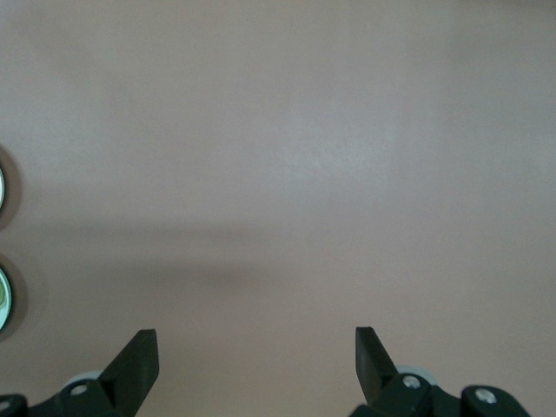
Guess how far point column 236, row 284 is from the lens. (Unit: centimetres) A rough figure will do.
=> 64 centimetres
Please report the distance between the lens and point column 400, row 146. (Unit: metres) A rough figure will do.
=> 0.62 metres
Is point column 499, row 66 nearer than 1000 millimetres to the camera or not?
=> yep
